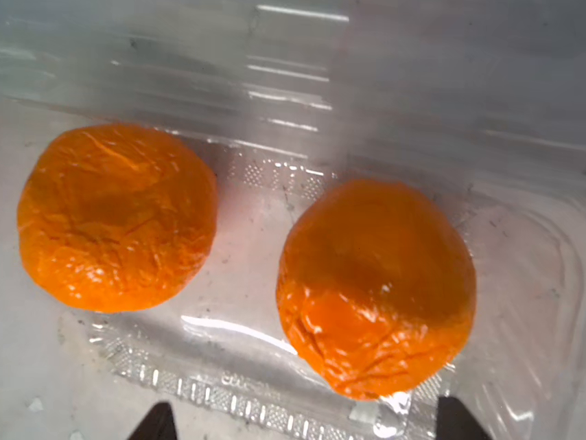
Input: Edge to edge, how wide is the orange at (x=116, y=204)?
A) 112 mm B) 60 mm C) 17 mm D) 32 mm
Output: B
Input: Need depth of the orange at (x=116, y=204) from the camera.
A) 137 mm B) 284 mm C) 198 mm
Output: A
